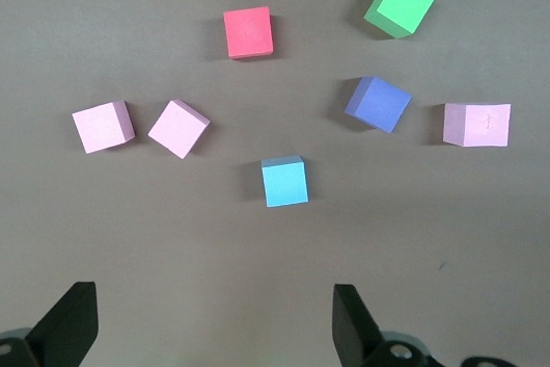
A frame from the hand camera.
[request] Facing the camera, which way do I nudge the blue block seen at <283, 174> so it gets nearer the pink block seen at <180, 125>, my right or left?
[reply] Right
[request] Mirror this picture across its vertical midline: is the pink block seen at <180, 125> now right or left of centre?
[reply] Right
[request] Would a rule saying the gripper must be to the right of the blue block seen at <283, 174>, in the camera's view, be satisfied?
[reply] No
